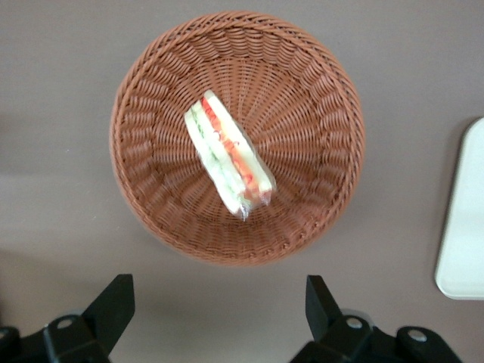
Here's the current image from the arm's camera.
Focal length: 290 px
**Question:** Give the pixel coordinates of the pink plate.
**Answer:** no pink plate in view

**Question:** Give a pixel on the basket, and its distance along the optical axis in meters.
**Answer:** column 151, row 98, 0.352 metres

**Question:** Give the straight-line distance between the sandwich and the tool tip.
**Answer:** 0.157 metres

